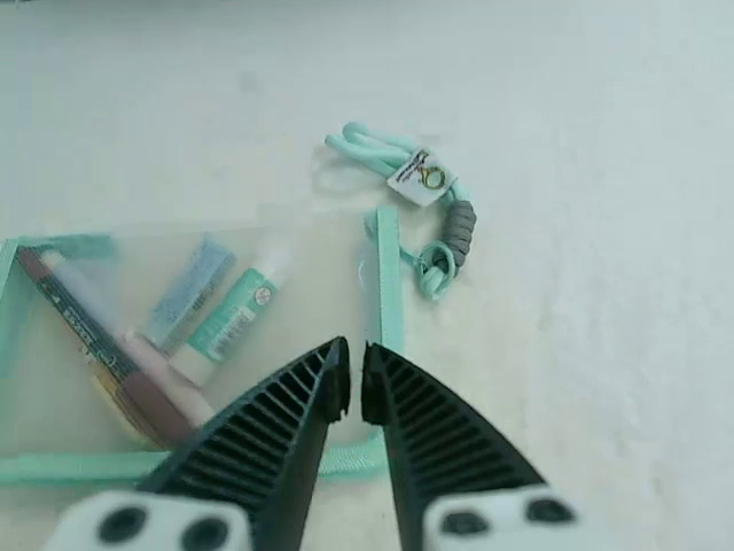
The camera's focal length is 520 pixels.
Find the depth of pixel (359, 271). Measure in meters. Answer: 0.282
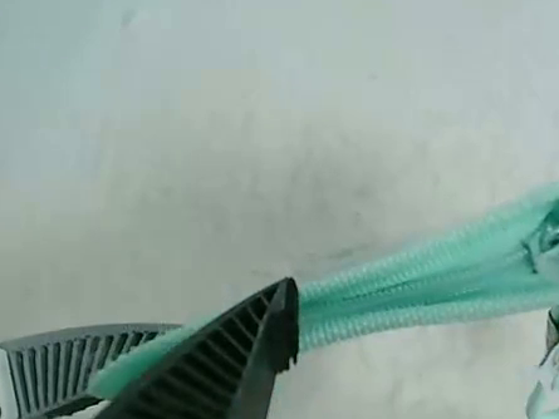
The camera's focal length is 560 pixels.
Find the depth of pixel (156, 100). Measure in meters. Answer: 0.408
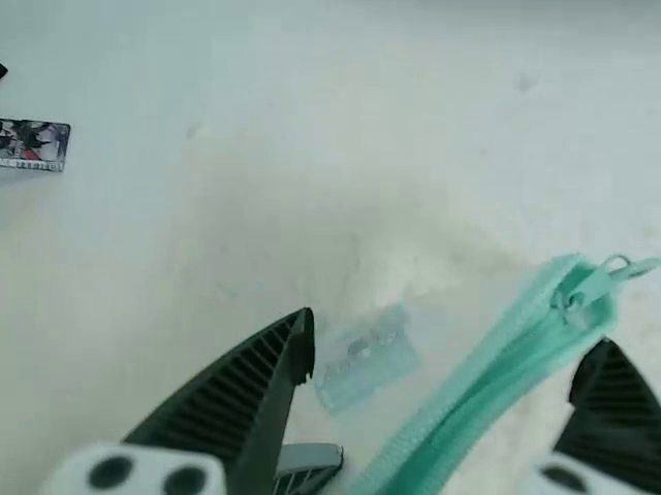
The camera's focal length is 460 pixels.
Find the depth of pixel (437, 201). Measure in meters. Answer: 0.349
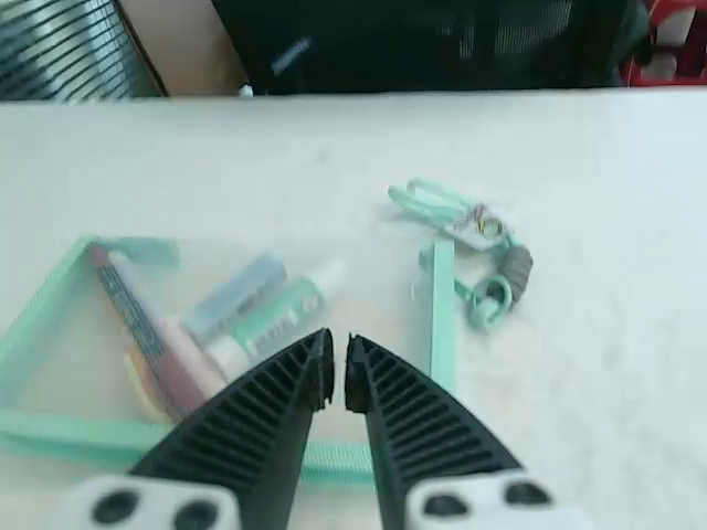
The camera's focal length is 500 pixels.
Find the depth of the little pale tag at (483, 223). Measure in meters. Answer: 0.314
